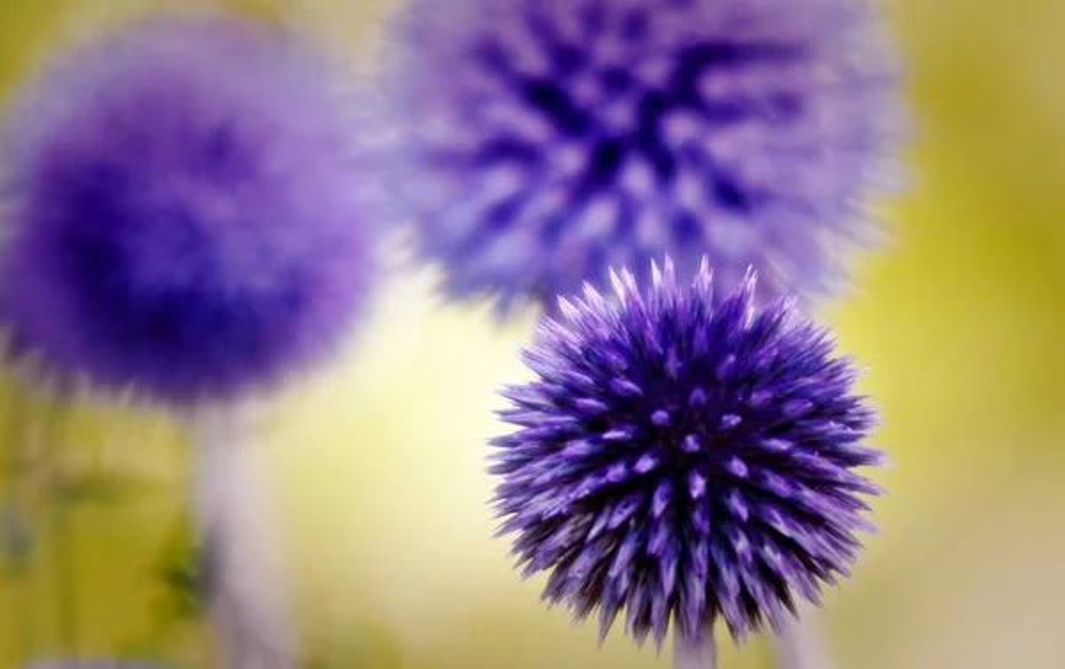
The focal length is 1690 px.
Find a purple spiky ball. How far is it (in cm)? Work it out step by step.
Position in the image: (684, 456)
Opposite edges: (496, 439), (875, 488)
Size in the image = √((875 − 496)² + (488 − 439)²) = 382 px
Real size ≈ 4.0 cm
Distance from the camera = focal length × real size / size in the image = 1690 × 4.0 / 382 = 17.7 cm
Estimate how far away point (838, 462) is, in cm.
17.7
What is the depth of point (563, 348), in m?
0.183
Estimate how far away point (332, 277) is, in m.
0.229
